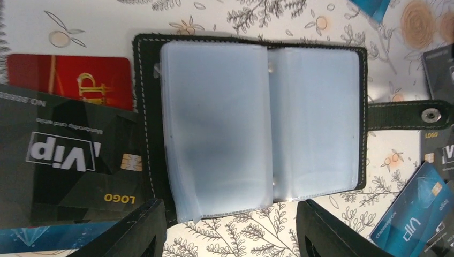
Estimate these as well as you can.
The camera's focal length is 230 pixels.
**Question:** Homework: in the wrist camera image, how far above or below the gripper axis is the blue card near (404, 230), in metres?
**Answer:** down 0.09 meters

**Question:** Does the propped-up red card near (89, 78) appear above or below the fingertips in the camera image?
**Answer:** above

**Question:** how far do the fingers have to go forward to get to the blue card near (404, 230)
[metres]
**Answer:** 0.07 meters

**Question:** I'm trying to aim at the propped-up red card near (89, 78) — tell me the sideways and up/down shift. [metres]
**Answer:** left 0.07 meters, up 0.04 meters

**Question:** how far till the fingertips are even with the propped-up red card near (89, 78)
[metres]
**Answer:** 0.05 meters

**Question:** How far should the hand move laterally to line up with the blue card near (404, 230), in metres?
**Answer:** right 0.15 meters

